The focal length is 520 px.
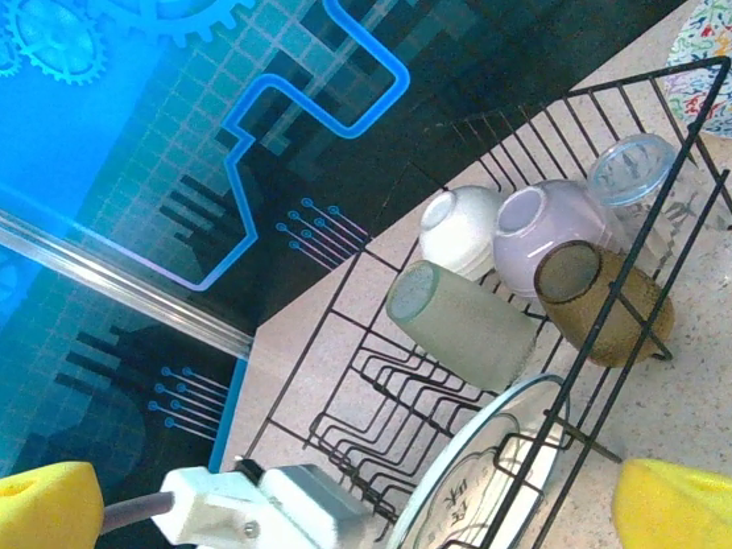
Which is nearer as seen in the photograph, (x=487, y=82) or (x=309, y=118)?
(x=487, y=82)

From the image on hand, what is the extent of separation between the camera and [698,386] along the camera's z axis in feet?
1.15

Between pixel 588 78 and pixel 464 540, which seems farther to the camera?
pixel 588 78

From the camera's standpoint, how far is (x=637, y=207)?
1.156 ft

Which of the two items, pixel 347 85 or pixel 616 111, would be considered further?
pixel 347 85

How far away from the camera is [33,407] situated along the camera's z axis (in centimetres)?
79.7

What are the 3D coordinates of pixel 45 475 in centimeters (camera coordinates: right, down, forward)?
(-5.2, 3.3, 8.0)

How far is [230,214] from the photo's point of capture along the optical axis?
0.84 m

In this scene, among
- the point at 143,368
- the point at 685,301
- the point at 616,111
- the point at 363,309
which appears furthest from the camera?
the point at 143,368

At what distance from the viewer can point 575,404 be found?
1.361 ft

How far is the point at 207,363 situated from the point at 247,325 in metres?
0.11

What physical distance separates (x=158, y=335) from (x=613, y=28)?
892 mm

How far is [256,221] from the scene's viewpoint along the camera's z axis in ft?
2.80

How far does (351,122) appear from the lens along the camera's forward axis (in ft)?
2.30

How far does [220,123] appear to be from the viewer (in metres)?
0.72

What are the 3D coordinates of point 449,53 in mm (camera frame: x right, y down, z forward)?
(97, -260, 620)

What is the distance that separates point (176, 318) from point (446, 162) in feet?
2.05

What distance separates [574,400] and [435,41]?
0.43m

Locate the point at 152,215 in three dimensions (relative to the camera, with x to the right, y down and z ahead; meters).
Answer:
(-0.363, -0.100, 0.866)

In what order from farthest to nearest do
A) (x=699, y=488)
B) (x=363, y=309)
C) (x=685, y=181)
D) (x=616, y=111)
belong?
(x=363, y=309), (x=616, y=111), (x=685, y=181), (x=699, y=488)

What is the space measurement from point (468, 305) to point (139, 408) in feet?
2.41

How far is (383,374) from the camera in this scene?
638mm

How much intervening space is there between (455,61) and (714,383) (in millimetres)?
448
